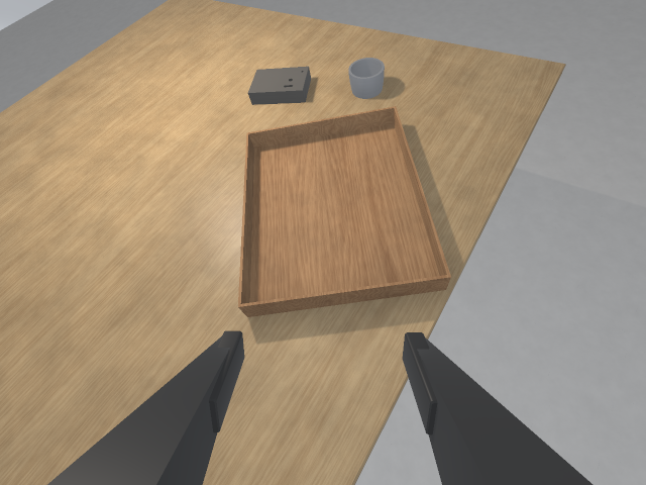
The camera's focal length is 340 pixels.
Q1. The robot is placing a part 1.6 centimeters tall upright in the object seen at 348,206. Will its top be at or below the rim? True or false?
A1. true

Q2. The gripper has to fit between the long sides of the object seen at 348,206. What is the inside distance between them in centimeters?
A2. 23.7

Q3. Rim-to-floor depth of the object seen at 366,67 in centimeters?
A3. 3.8

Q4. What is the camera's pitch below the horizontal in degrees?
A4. 57

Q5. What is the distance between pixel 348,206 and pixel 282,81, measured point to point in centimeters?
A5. 31.1

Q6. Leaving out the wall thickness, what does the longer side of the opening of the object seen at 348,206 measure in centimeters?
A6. 29.7

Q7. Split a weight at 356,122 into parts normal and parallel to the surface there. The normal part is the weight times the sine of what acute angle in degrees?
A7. 0

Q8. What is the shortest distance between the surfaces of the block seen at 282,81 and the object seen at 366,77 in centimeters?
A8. 8.2

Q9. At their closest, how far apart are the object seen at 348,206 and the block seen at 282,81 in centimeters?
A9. 10.1

